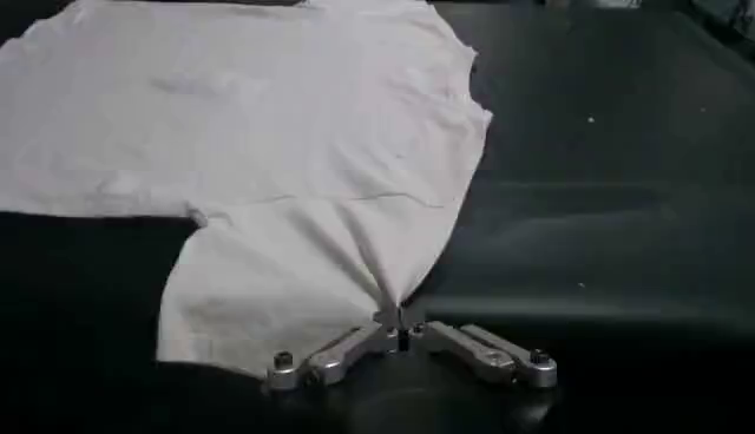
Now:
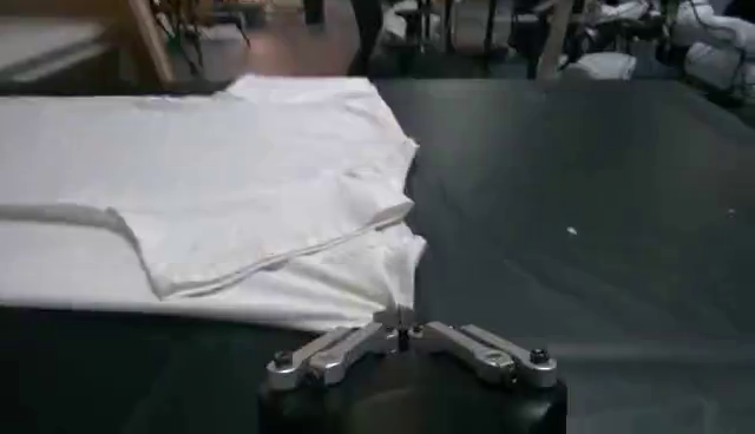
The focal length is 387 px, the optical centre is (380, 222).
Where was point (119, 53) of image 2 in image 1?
out of view
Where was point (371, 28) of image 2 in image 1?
out of view
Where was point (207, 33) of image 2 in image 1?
out of view
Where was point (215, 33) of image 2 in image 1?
out of view
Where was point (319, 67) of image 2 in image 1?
out of view
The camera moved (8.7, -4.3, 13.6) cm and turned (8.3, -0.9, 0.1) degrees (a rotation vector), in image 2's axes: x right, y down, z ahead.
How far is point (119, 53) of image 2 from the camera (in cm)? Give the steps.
Match in image 1: out of view, so can't triangulate
Depth ≈ 110.1 cm
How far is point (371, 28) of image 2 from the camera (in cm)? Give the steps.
Match in image 1: out of view, so can't triangulate
Depth ≈ 151.9 cm
